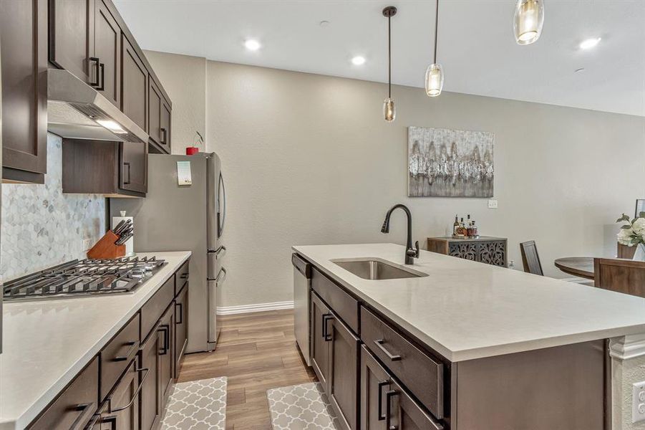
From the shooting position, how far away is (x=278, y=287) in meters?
3.84

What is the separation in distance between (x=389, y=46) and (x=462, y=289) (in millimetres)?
2465

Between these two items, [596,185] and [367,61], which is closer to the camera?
[367,61]

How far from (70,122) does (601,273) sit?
345 cm

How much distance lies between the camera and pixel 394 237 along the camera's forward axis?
4.28 m

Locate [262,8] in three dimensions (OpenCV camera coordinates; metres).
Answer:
(-0.50, -1.71, 2.66)

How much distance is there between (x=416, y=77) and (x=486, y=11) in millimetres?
1324

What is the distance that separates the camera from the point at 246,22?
2.87 metres

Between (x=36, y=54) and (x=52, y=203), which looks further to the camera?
(x=52, y=203)

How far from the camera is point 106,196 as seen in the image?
8.58 ft

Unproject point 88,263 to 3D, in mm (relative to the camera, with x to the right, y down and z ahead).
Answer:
(-1517, 313, 2084)

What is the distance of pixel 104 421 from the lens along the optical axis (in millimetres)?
1001

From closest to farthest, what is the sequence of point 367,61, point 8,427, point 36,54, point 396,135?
point 8,427 → point 36,54 → point 367,61 → point 396,135

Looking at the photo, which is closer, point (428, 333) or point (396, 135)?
point (428, 333)

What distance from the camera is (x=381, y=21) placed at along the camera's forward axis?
2.83 metres

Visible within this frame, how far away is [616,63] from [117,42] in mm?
4958

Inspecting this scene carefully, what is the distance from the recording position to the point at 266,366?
2467 mm

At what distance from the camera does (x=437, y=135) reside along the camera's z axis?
4418 mm

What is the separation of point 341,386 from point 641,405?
1138 mm

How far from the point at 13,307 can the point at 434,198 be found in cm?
426

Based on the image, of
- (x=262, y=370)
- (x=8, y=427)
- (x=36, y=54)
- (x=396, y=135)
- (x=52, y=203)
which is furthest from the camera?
(x=396, y=135)

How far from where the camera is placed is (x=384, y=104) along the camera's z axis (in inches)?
95.7

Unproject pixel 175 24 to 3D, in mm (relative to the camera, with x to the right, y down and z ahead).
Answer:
(-1330, -1721, 2900)
